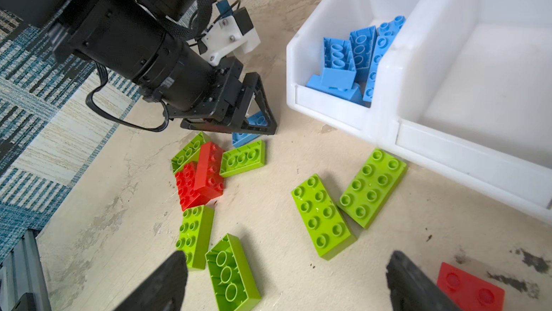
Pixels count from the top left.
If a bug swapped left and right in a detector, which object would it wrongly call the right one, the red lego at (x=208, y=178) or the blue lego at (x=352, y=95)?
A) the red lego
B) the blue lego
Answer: A)
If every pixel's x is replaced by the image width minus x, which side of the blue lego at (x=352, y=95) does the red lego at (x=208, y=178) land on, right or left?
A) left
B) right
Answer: B)
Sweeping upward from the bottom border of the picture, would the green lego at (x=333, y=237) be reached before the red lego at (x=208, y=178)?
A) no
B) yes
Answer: B)
